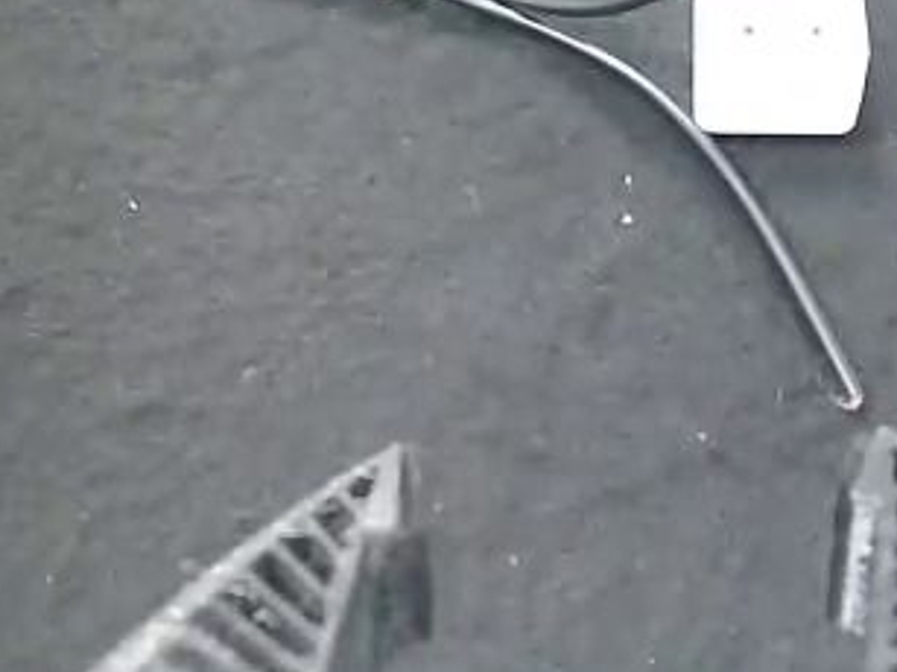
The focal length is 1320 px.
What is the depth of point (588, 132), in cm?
24.8
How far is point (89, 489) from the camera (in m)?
0.213
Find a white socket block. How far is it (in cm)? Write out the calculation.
Location: (778, 16)
Opposite edges: (693, 13), (866, 13)
Size in pixels = 866 - 693 = 173 px
Actual size ~ 3.0 cm
Depth = focal length * actual size / size in pixels = 1320 * 3.0 / 173 = 22.9 cm
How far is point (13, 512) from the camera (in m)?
0.212
